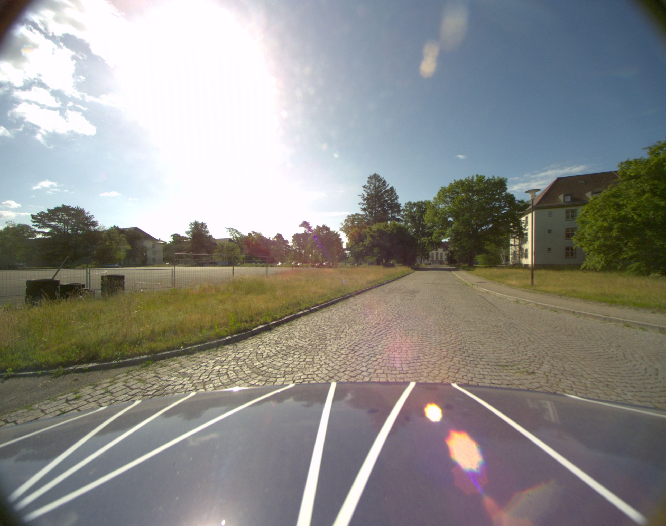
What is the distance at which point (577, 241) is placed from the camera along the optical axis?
1753cm

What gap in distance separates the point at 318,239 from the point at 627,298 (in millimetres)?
57915

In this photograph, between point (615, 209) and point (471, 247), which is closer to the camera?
point (615, 209)

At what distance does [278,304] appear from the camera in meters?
8.03

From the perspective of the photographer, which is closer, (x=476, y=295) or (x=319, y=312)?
(x=319, y=312)

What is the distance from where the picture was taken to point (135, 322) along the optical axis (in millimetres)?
5187

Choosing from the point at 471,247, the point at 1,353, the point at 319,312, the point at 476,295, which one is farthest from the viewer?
the point at 471,247

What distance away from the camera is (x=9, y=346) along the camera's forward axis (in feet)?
13.2

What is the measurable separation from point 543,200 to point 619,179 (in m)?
35.8

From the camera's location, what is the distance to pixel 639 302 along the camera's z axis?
299 inches

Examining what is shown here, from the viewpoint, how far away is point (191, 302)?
8374mm

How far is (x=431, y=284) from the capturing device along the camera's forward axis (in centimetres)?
1802

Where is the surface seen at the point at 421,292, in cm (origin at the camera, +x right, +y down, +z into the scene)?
(489, 151, 1315)

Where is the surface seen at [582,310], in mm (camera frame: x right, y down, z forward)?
(8444, 1507, 7946)

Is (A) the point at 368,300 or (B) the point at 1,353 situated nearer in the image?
(B) the point at 1,353

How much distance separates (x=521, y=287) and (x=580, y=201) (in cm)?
4852

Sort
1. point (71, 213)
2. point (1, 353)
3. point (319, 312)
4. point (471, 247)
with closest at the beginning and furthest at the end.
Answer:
point (1, 353) < point (319, 312) < point (471, 247) < point (71, 213)

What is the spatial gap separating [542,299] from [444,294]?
3.94m

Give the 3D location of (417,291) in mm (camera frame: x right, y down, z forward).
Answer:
(4864, 1507, 13598)

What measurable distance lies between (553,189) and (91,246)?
12233cm

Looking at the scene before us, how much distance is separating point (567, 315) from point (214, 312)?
1099cm

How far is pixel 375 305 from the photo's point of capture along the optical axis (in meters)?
9.46

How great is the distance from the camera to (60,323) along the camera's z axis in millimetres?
5599
